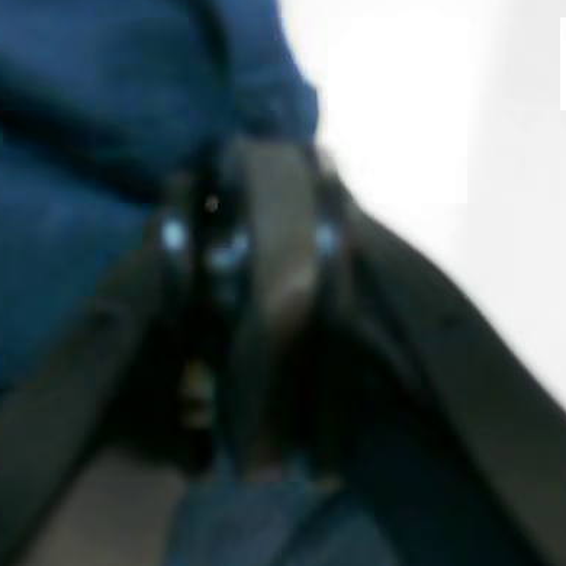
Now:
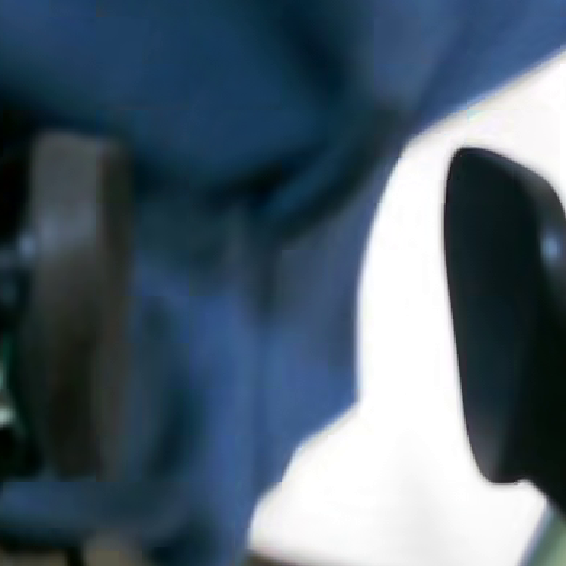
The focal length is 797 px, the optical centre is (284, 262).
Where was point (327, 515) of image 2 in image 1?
out of view
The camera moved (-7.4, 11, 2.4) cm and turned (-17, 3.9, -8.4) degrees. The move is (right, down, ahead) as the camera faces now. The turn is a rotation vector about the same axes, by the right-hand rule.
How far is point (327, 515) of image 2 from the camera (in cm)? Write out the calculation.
Match in image 1: out of view, so can't triangulate
Estimated depth ≈ 19.1 cm
